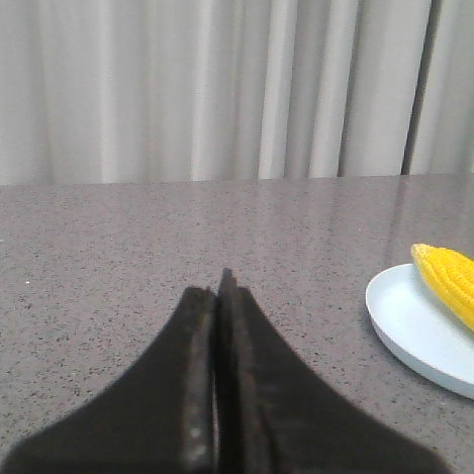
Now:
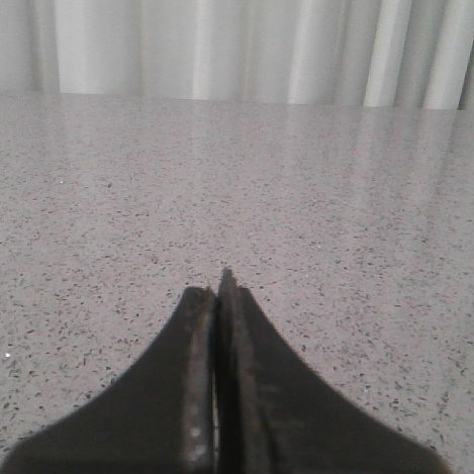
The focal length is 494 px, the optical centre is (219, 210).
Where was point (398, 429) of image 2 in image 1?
out of view
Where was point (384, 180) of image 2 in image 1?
[275, 269]
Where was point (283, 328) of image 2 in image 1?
hidden
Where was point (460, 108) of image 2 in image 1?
[339, 175]
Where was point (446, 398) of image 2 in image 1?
out of view
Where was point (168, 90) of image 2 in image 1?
[78, 176]
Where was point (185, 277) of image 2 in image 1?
hidden
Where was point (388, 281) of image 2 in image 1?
hidden
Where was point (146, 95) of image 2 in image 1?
[56, 182]
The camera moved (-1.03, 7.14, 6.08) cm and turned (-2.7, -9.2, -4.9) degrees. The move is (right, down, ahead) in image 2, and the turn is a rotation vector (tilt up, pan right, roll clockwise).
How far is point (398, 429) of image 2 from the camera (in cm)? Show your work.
Match in image 1: out of view, so can't triangulate
Depth ≈ 19.0 cm
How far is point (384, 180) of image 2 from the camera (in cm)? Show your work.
Match in image 1: (275, 269)
Lens distortion: small
Corrected for the turn = (275, 269) rotated by (2.7, 9.2, 4.9) degrees = (353, 255)
Disparity in y = 255 − 180 = 75 px
Pixels from centre = 255 − 210 = 45 px
Depth = (focal length × move down − pixels from centre × move ahead) ÷ disparity = (494 × 7.14 − 45 × 6.08) ÷ 75 = (3527.16 − 273.6) ÷ 75 = 3253.56 ÷ 75 = 43.4 cm
